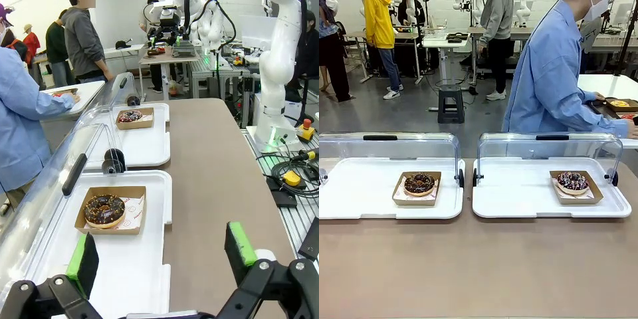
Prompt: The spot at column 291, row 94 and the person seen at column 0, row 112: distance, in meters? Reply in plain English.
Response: It's about 2.46m.

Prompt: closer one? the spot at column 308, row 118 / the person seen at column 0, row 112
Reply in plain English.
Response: The closer one is the person seen at column 0, row 112.

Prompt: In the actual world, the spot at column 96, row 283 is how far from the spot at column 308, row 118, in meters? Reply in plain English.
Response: Roughly 3.36m.

